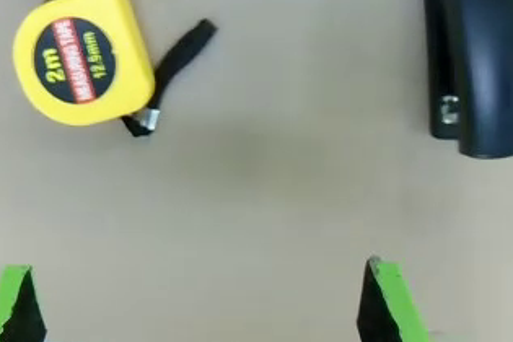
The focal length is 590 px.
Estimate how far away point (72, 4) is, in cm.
24.8
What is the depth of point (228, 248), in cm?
29.7
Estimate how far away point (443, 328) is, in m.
0.30
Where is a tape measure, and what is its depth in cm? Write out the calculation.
Location: (80, 49)
Edges: (24, 19), (165, 87)
Apparent size = √((165 − 24)² + (87 − 19)²) = 157 px
Real size ≈ 7.1 cm
Distance from the camera = focal length × real size / apparent size = 590 × 7.1 / 157 = 26.7 cm
